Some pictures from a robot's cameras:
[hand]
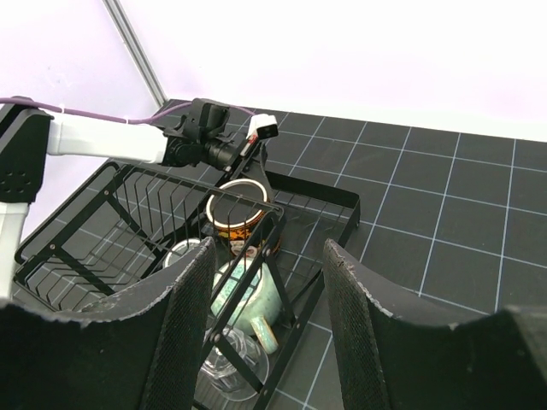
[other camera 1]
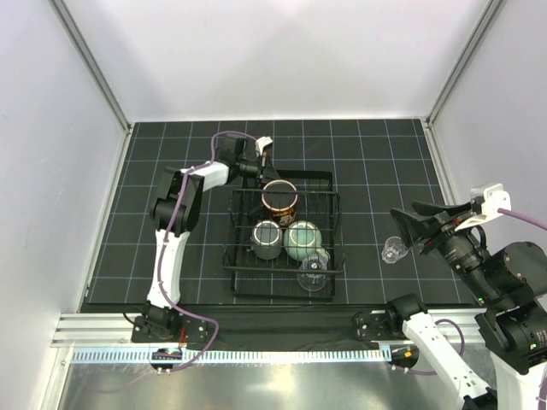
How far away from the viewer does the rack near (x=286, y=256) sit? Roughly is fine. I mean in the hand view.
About 0.62 metres

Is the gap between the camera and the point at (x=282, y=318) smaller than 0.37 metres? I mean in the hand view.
No

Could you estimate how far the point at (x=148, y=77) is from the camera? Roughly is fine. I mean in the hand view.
About 1.05 metres

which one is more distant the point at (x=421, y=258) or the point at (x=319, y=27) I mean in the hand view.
The point at (x=319, y=27)

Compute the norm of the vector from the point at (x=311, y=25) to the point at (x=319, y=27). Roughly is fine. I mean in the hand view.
About 0.02 metres

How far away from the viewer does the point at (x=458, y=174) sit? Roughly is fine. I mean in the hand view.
About 0.66 metres

